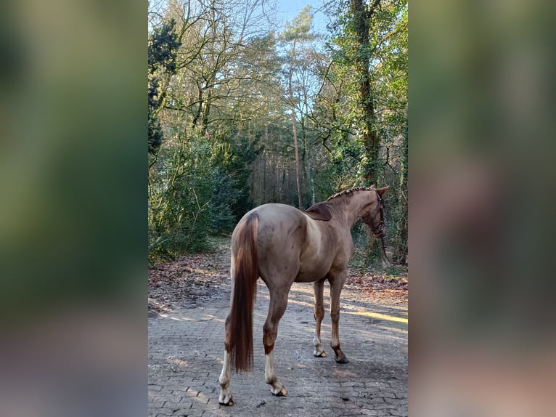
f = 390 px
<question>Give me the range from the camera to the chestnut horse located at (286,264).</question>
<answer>10.8 feet.</answer>
